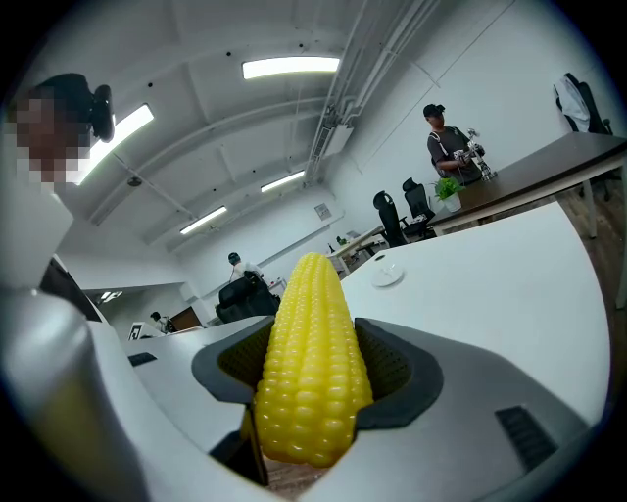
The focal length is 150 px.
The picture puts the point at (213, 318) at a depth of 3.9 meters.
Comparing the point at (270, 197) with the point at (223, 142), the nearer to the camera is the point at (223, 142).
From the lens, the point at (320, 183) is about 5.4 meters away.
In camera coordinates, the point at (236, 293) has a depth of 1.2 meters.
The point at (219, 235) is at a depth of 4.4 meters.
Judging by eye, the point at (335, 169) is 4.4 meters from the camera.
